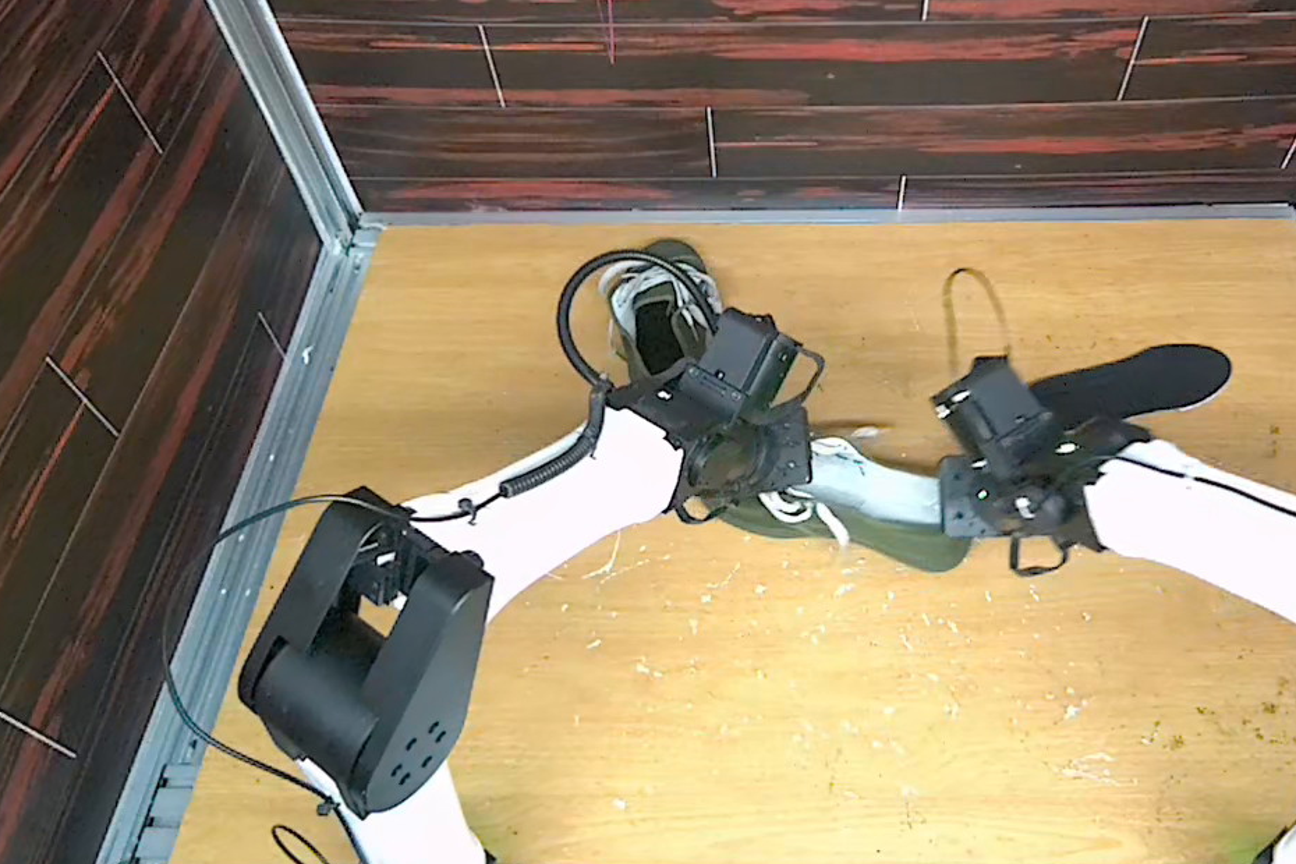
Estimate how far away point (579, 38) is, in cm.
104.7
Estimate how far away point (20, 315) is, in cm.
76.0
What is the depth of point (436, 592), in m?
0.465
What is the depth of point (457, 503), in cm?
51.9
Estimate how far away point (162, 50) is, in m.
0.923
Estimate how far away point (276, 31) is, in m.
1.057
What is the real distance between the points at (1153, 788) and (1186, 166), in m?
0.685
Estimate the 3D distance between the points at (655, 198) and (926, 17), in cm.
40.5
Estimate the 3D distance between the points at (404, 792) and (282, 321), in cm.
78.7
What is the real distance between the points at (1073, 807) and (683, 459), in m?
0.459
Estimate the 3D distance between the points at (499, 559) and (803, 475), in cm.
34.8
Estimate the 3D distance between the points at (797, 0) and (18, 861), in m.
0.944
